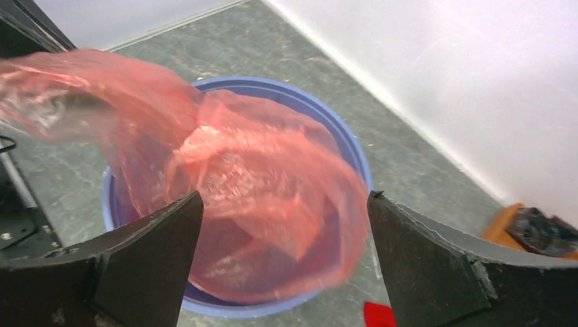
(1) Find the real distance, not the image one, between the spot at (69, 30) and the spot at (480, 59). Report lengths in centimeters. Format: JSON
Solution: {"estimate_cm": 86.9}
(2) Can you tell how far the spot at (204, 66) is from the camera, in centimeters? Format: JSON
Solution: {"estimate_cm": 70.2}
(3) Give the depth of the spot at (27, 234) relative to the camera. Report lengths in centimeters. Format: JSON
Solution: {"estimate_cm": 46.1}
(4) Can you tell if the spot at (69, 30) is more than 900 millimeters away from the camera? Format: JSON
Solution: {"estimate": false}
